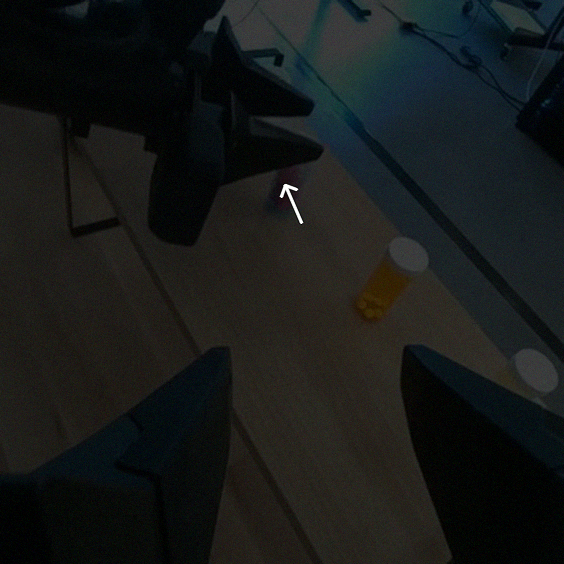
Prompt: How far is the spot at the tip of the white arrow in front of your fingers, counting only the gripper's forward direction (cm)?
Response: Counting only the direction the gripper points, the spot at the tip of the white arrow is ahead of the jaw tips by 27.5 cm.

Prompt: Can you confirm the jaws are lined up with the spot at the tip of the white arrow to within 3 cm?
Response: Yes.

